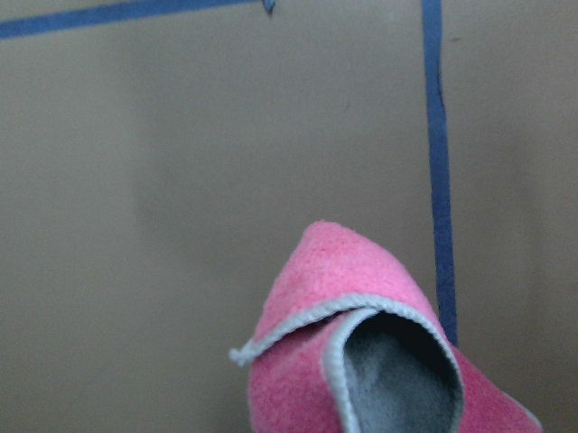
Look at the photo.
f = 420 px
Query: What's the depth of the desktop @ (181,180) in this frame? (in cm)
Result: Approx. 24.3 cm
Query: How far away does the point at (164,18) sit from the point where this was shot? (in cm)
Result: Approx. 23.4 cm
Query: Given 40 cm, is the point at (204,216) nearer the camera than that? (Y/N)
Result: Y
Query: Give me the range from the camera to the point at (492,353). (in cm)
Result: Approx. 23.2 cm
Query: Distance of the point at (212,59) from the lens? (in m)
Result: Approx. 0.234 m
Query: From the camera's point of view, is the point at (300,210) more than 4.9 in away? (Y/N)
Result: Y
